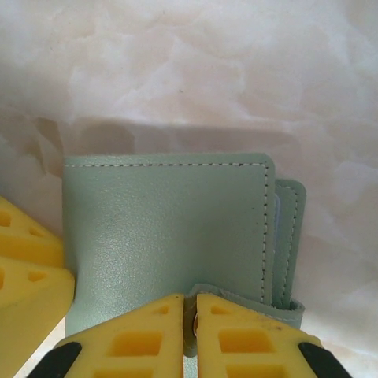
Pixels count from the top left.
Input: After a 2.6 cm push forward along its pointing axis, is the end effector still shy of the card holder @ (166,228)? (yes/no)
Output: no
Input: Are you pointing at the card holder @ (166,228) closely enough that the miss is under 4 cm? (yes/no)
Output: yes
